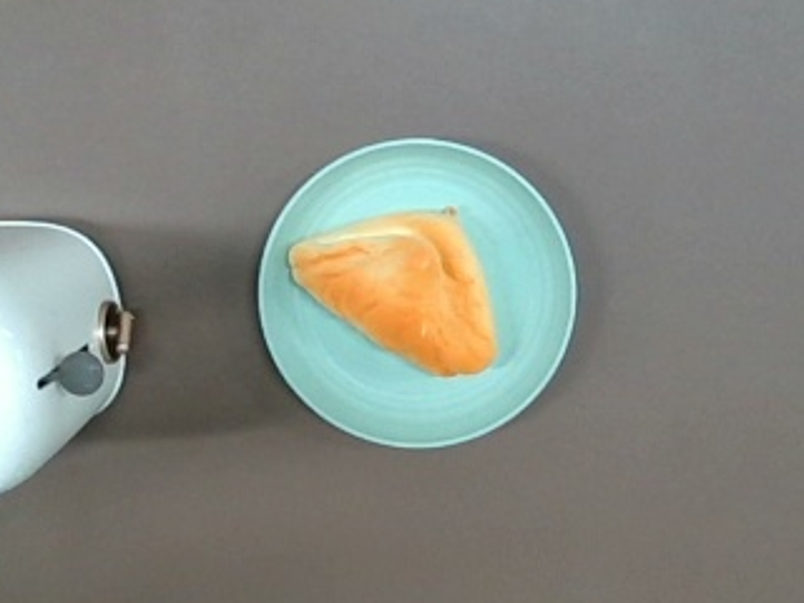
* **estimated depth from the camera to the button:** 51.1 centimetres
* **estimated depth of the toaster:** 48.7 centimetres
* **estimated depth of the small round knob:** 60.5 centimetres
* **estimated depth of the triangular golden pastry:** 58.4 centimetres
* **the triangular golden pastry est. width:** 9.4 centimetres
